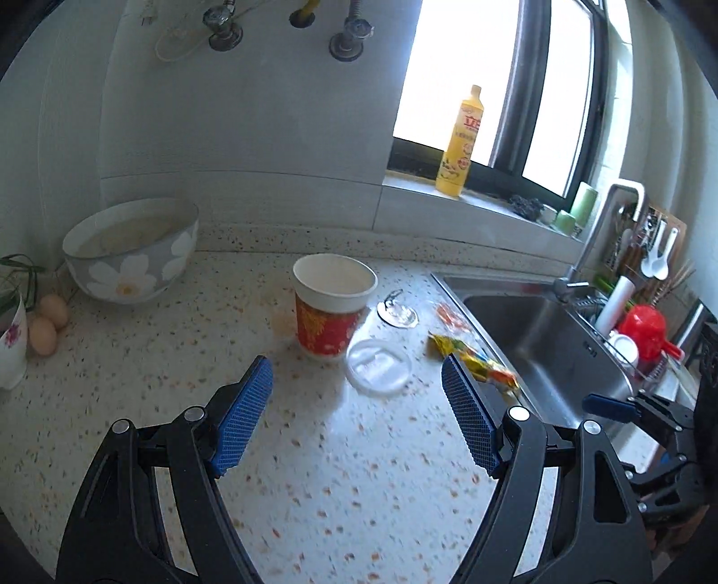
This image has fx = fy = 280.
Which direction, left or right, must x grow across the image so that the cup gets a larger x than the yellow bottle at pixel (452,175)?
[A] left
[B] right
[A] left
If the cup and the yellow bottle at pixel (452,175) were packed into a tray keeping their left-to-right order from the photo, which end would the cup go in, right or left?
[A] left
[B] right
[A] left
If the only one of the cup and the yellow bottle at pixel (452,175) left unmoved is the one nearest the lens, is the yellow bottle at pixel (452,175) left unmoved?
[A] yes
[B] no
[B] no
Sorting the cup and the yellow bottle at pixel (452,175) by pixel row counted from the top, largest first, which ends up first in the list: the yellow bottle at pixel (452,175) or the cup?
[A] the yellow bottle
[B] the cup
[B] the cup
